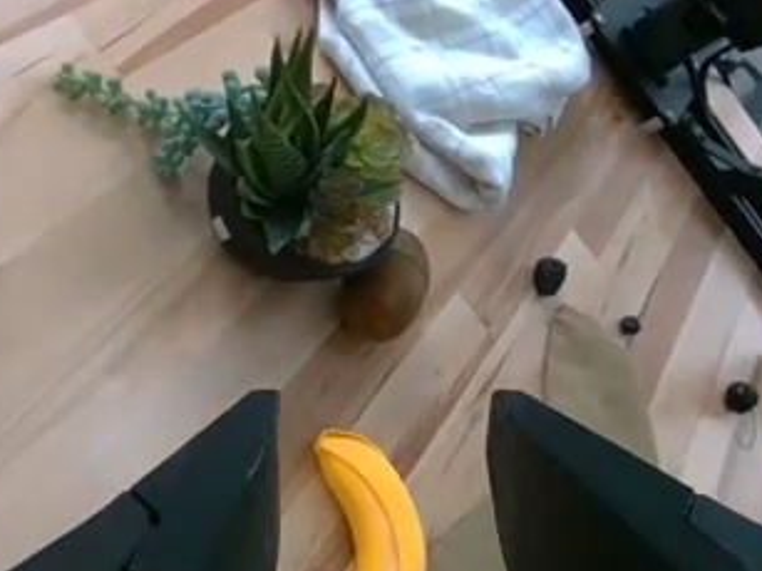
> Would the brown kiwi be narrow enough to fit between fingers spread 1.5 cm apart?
no
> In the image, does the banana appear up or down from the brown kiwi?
down
